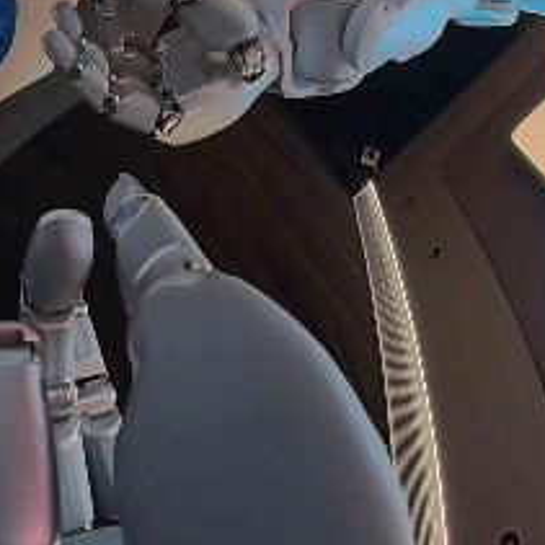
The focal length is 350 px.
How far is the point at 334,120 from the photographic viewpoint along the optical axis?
3.105 m

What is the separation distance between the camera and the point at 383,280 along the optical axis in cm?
275.9

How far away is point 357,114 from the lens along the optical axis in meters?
3.123

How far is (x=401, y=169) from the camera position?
316.9 centimetres

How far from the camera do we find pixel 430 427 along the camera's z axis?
1.872 meters

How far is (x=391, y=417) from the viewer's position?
2082 millimetres

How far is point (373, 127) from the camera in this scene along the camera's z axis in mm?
3193

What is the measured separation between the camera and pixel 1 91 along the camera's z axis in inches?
9.44
